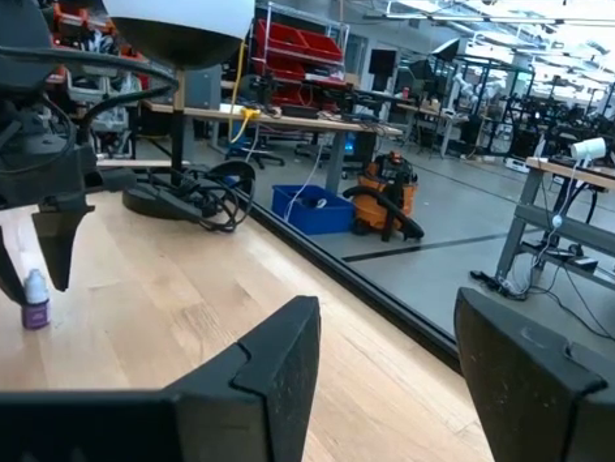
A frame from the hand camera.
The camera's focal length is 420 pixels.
Question: Let me know the depth of the spot at (411, 26). Give it in m.
Answer: About 4.78 m.

Question: What is the depth value of the spot at (205, 129)? Give it in m.
Answer: About 3.84 m.

Question: closer one? the spot at (11, 191) / the spot at (413, 354)
Answer: The spot at (11, 191).

Question: Which is further off, the spot at (373, 239) or the spot at (357, 427)?
Answer: The spot at (373, 239).

Question: Are the camera and the spot at (486, 272) separated by more than 6 m? (Y/N)
Answer: N.

Question: Measure the spot at (486, 272) to the spot at (205, 129), straight line. Give it in m.
Answer: About 2.65 m.

